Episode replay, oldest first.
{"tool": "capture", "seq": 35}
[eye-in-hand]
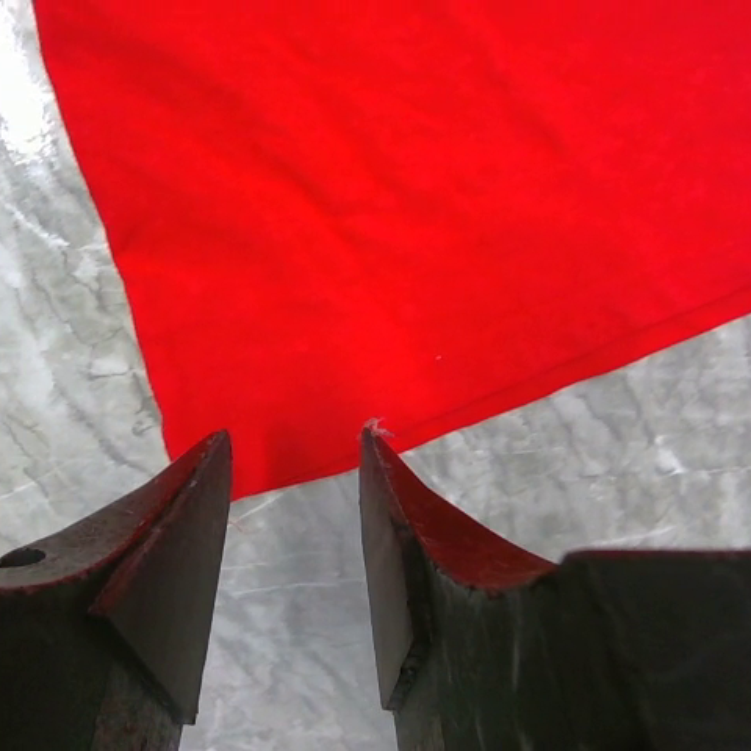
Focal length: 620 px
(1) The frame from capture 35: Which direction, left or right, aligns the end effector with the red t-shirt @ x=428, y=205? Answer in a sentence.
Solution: Pretty sure it's right.
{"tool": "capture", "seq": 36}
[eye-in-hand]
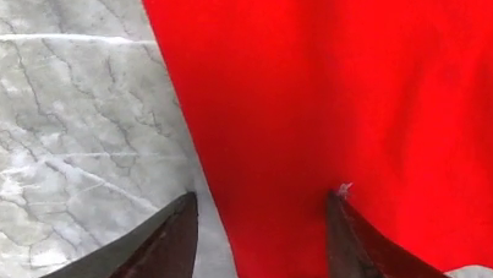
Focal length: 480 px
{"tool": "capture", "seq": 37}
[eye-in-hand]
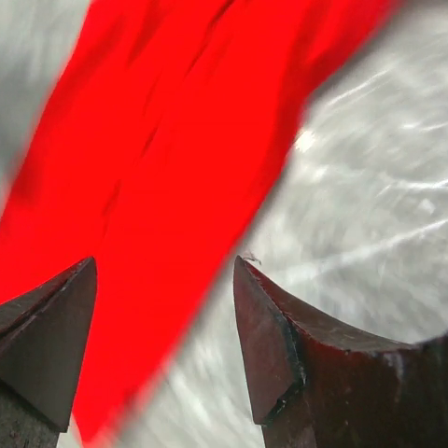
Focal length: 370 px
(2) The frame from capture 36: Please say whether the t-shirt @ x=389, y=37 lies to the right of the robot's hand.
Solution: Yes.
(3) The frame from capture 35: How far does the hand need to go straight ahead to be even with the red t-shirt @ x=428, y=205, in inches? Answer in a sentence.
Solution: I'd say 3 inches.
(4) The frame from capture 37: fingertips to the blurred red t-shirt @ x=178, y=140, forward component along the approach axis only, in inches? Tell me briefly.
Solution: 5 inches forward.
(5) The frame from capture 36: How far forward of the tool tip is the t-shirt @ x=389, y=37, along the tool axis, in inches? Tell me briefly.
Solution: 1 inch from the fingertips.
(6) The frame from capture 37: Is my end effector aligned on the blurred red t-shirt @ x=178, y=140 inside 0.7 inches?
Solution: No.
